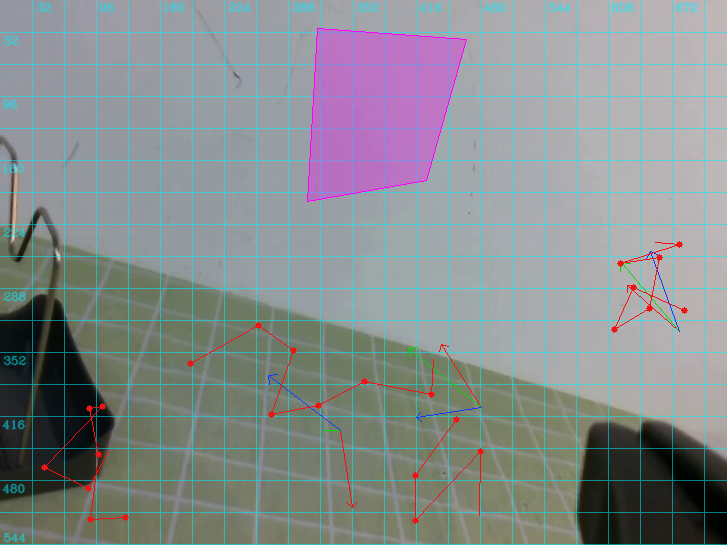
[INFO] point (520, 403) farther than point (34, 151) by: 3.3 inches
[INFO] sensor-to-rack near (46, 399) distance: 17.3 inches
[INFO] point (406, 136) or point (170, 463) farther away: Point (406, 136)
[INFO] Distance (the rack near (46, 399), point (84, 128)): 8.9 inches
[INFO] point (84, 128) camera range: 21.6 inches
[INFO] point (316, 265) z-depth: 24.1 inches
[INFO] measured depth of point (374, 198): 23.1 inches
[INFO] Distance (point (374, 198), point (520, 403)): 9.2 inches
